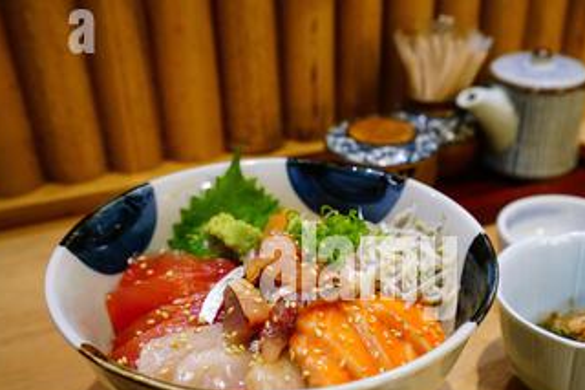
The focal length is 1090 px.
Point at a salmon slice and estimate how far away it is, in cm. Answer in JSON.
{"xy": [361, 339], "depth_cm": 40.6}
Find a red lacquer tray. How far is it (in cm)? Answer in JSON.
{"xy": [507, 191], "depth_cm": 64.2}
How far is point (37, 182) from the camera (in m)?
0.623
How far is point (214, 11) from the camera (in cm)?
61.4
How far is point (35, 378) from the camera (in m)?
0.496
